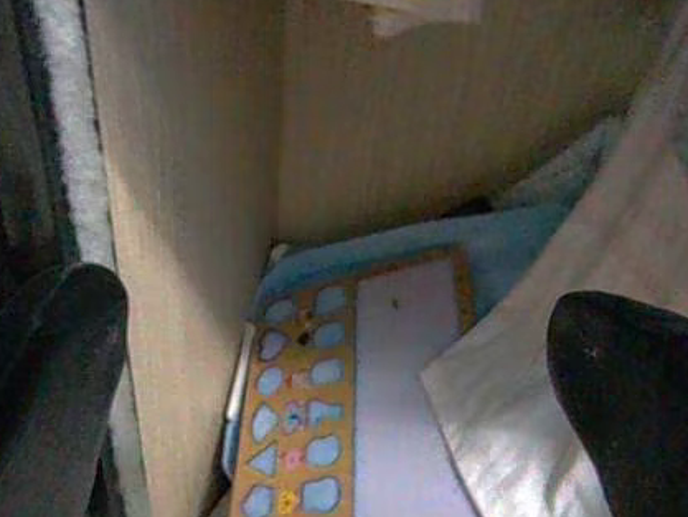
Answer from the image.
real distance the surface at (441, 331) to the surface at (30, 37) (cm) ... 48.2
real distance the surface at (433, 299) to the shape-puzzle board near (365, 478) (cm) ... 16.7
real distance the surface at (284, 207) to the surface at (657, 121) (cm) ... 38.1
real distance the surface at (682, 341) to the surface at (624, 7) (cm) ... 52.3
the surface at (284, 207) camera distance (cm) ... 71.0
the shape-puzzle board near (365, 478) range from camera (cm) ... 51.2
